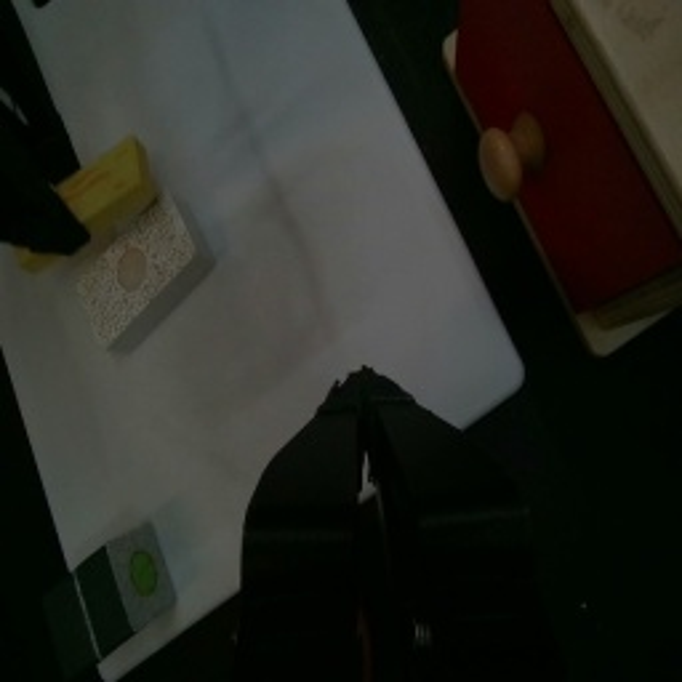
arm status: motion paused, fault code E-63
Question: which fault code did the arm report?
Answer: The arm reported fault code E-63.

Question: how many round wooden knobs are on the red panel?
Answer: There is one round wooden knob on it.

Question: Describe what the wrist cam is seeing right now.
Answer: A dim view of a white board on a dark surface, with a few small blocks near its left side. A red-fronted wooden box or drawer with a round knob sits at the upper right. Black gripper fingers reach in from the bottom, and another dark object is at the left edge by the yellow block.

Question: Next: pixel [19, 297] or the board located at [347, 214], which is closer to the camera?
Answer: The board located at [347, 214]

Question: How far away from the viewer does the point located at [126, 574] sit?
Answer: ~0.203 meters

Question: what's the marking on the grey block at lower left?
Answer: a green oval spot

